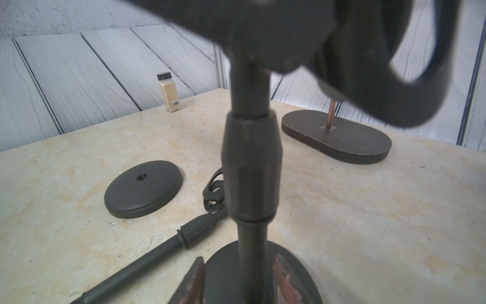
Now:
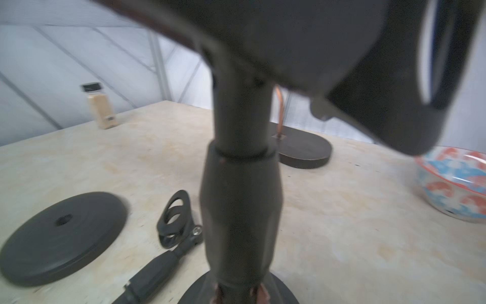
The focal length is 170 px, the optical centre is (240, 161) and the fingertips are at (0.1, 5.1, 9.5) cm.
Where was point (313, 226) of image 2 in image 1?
[349, 220]
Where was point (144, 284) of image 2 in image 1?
[190, 232]
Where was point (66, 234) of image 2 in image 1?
[142, 187]
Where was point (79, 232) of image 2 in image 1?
[151, 187]
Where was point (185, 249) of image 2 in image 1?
[222, 215]
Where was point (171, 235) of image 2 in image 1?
[213, 202]
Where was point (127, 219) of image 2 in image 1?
[182, 185]
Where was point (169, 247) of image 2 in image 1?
[210, 211]
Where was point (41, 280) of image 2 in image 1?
[127, 215]
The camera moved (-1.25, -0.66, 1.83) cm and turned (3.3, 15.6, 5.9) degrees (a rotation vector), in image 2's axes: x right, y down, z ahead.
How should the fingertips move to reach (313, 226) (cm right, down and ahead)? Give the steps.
Same point in image 1: (349, 220)
Lens distortion: small, but non-square pixels can throw off triangulation
Depth ≈ 21.0 cm
Right of the camera ≈ 9.1 cm
Down from the camera ≈ 7.4 cm
From the fingertips = (right, down, depth) − fingertips = (9.1, 7.4, 21.0) − (0.1, 5.1, 9.5) = (9.0, 2.3, 11.5) cm
Would the fingertips close on that exact spot? no
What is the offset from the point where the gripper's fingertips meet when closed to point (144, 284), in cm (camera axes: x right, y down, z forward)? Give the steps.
Same point in image 1: (190, 232)
Lens distortion: small
With the camera's turn undone = (190, 232) rotated by (-3.3, -15.6, -5.9) degrees = (141, 262)
Shift in y = 262 − 284 = -22 px
Pixels from centre = 262 − 161 = 101 px
Depth = (focal length × move down − pixels from centre × move ahead) / shift = (170 × (-0.66) − 101 × 1.83) / (-22) = (-112.2 − 184.83) / (-22) = -297.03 / (-22) = 13.5 cm
Right of the camera ≈ -7.6 cm
Down from the camera ≈ 9.1 cm
From the fingertips = (right, down, depth) − fingertips = (-7.6, 9.1, 13.5) − (0.1, 5.1, 9.5) = (-7.7, 4.0, 4.0) cm
Would the fingertips close on that exact spot? no
